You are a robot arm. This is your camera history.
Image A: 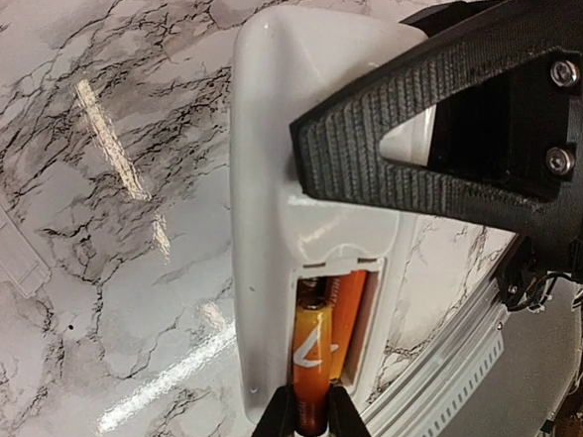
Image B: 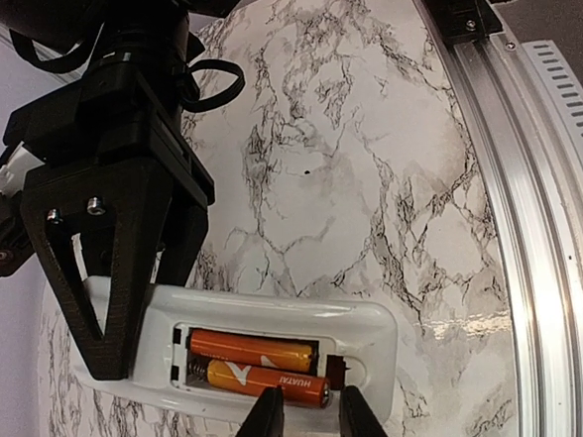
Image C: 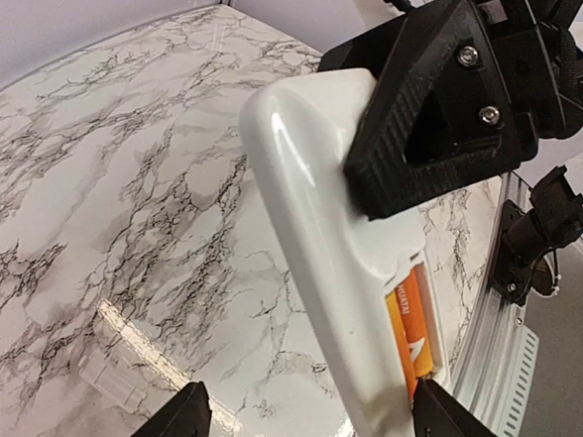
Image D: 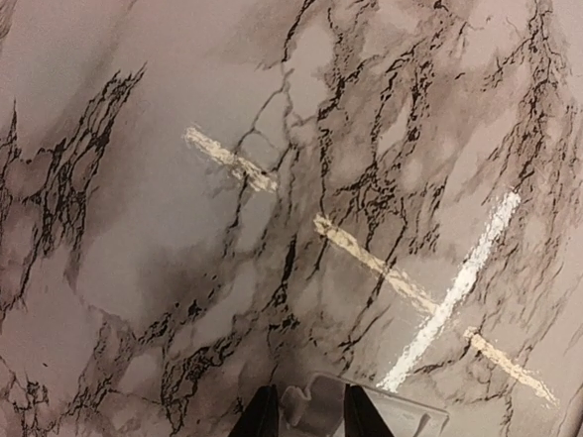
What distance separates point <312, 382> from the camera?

3.8 in

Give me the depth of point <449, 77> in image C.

3.7 in

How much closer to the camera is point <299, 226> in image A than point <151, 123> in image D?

0.9 in

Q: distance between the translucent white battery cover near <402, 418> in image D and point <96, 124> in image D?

5.7 in

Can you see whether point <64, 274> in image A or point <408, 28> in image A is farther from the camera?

point <64, 274> in image A

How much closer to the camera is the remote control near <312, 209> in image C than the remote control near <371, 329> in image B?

1.1 in

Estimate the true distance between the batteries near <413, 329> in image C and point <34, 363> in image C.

11.4 in

